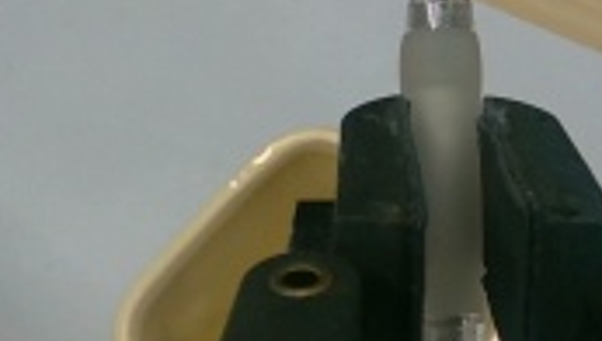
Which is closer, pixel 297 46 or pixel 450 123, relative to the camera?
pixel 450 123

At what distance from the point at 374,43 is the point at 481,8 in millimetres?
58

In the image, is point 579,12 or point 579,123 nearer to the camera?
point 579,123

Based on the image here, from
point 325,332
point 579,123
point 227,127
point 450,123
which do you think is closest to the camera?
point 325,332

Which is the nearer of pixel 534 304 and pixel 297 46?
pixel 534 304

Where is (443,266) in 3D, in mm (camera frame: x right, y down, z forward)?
(19, 12, 97)

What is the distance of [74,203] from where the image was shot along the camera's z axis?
0.347 metres

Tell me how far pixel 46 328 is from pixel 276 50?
0.165 metres

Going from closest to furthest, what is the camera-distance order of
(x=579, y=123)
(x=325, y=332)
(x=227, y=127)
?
(x=325, y=332)
(x=579, y=123)
(x=227, y=127)

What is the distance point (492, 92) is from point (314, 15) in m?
0.105

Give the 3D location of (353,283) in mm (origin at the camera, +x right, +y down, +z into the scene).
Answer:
(5, 10, 68)

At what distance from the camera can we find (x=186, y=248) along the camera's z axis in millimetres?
188

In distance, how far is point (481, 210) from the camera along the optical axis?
93mm

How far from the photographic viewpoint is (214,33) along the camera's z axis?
0.396 m

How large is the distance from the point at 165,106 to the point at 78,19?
0.299ft

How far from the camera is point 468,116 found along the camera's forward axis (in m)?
0.090

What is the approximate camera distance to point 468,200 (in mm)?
95

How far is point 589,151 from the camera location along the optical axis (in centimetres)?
31.2

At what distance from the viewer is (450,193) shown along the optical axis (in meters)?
0.094

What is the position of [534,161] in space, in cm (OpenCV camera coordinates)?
(2.5, -0.1, 8.0)

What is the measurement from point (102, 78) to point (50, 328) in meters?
0.134

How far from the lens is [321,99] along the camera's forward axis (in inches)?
14.04

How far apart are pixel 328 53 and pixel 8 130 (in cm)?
15.9
